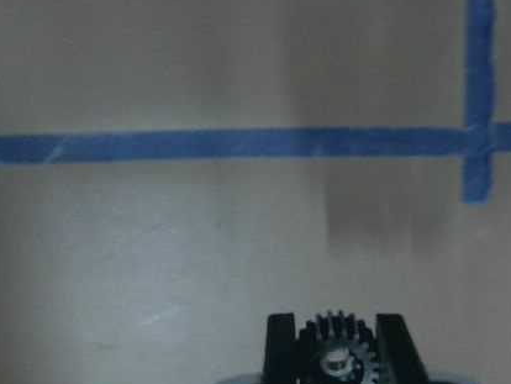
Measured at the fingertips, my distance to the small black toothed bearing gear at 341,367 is 0.8 cm.
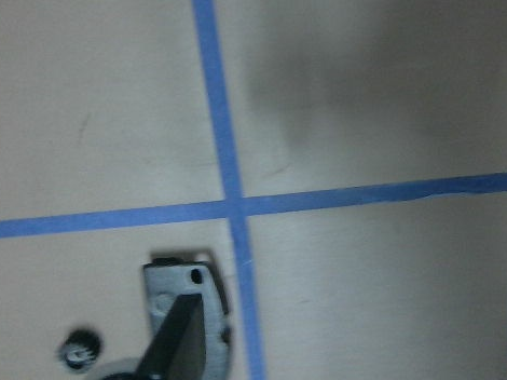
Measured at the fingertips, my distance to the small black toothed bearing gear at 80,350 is 19.5 cm.
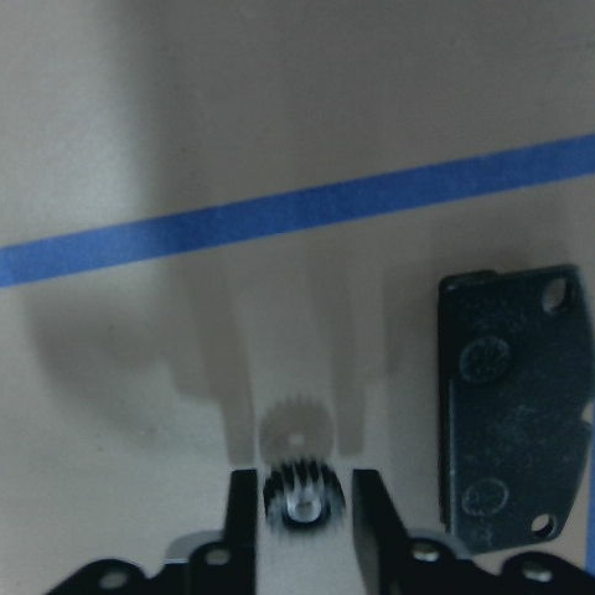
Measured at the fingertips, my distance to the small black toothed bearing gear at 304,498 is 0.3 cm.
